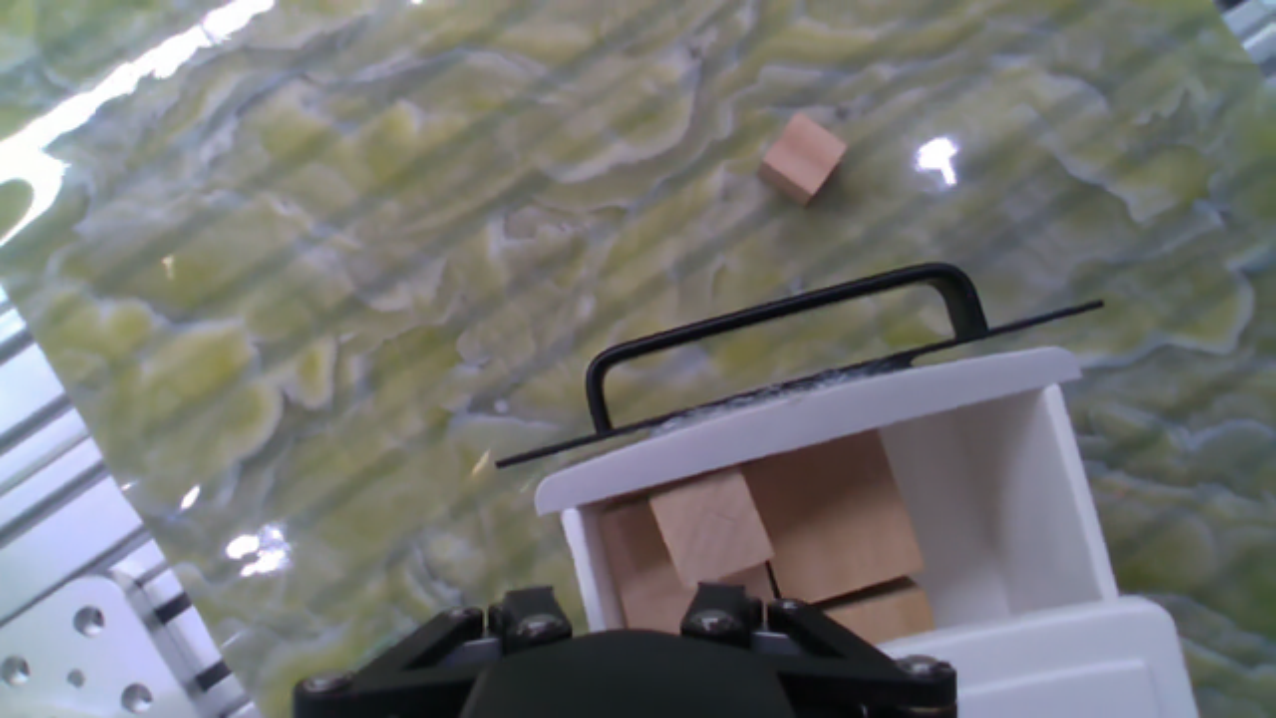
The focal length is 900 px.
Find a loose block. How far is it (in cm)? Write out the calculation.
Pixel: (802, 154)
Edges: (781, 188), (824, 128)
Span in the image = √((824 − 781)² + (188 − 128)²) = 74 px
Actual span ≈ 3.5 cm
Distance from the camera = focal length × actual span / span in the image = 900 × 3.5 / 74 = 42.6 cm
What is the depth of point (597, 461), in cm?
30.6
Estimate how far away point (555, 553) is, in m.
0.461
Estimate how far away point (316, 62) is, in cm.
47.5
